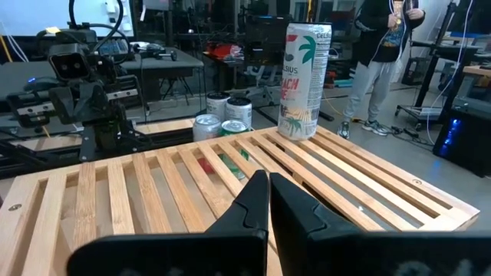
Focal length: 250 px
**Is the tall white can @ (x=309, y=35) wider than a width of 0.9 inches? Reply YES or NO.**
YES

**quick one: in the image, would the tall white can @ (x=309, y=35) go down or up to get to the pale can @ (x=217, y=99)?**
Down

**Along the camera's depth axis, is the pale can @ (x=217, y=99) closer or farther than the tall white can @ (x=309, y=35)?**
Farther

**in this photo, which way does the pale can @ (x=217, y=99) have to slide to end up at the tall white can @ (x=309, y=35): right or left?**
Right

